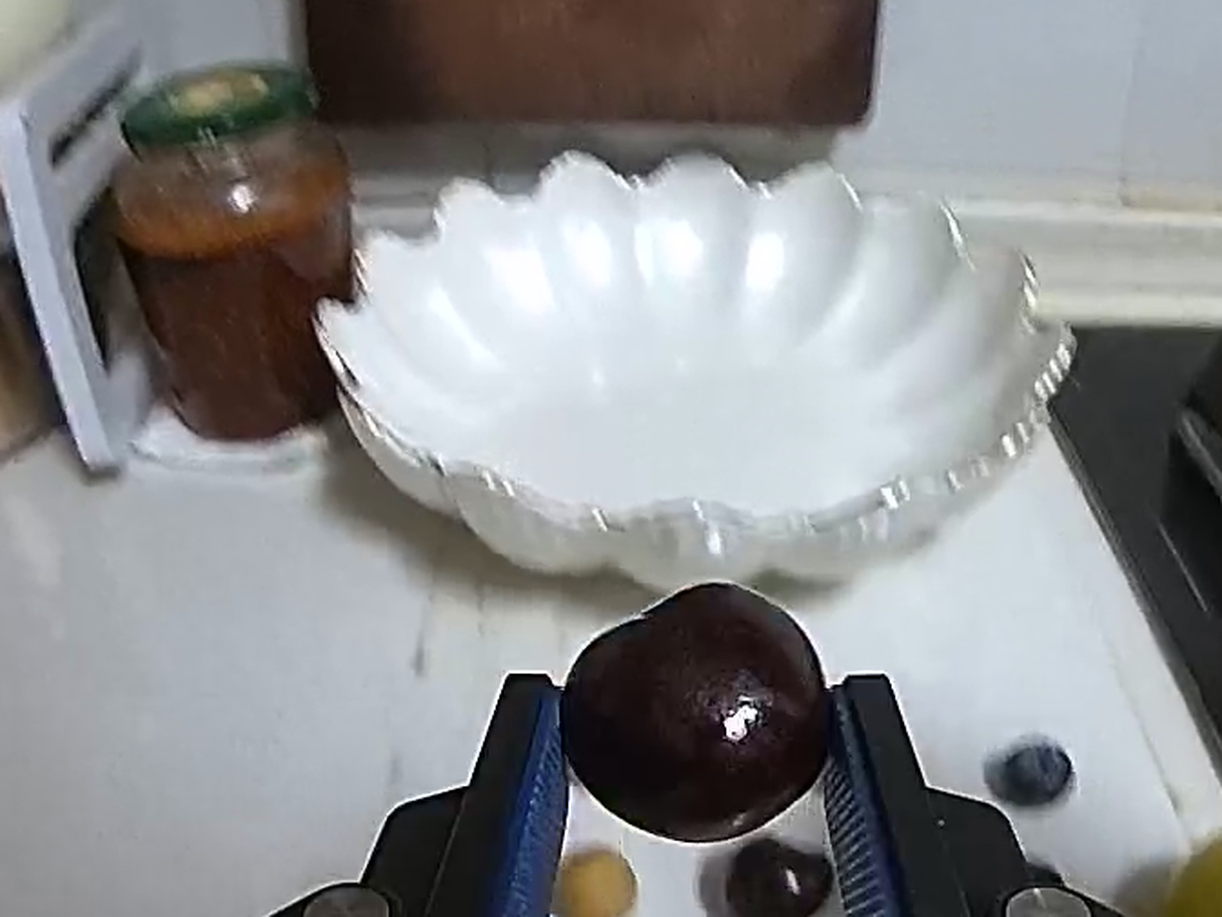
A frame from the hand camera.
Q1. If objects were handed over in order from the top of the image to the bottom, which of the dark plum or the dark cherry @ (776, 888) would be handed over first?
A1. The dark plum.

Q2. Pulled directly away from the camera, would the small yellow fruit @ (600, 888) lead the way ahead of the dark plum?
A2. Yes.

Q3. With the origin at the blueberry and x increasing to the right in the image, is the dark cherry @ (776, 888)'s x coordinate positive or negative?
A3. Negative.

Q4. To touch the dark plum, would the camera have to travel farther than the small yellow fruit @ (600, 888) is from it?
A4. No.

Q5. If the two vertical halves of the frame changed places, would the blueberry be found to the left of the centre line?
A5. Yes.

